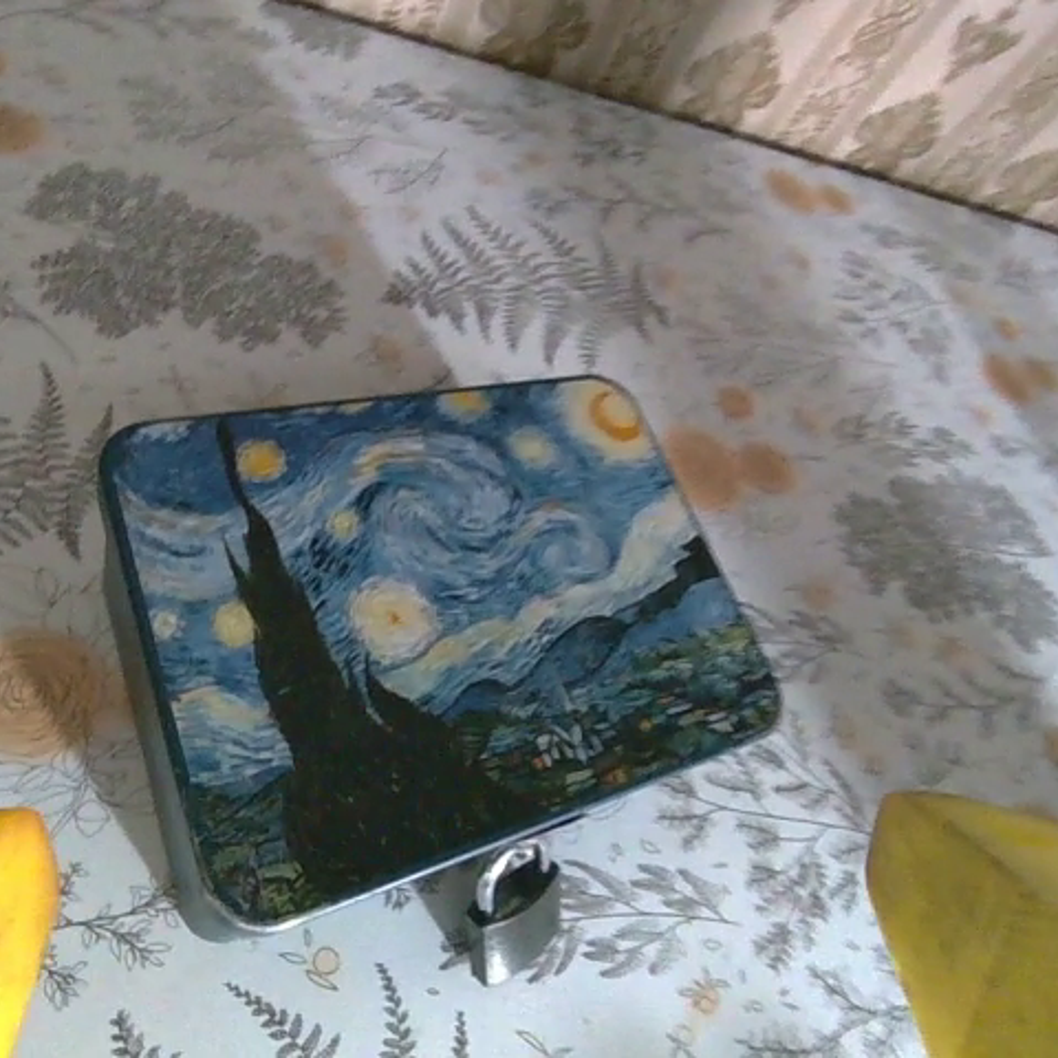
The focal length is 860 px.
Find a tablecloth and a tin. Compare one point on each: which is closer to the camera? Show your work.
Tablecloth: pixel (878, 554), depth ≈ 41.7 cm
Tin: pixel (437, 640), depth ≈ 22.4 cm
Comparison: 22.4 < 41.7
Answer: tin
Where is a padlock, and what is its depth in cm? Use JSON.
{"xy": [508, 909], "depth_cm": 24.5}
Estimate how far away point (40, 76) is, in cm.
37.0
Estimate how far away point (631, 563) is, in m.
0.260
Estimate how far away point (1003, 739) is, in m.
0.388
